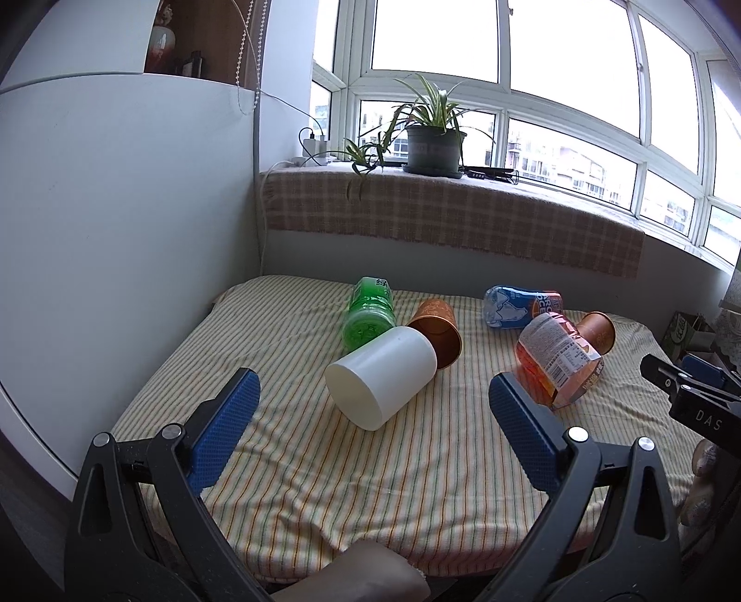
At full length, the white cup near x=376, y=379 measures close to 108 mm.
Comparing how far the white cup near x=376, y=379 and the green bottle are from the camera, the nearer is the white cup.
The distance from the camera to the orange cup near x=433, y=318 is 306 mm.
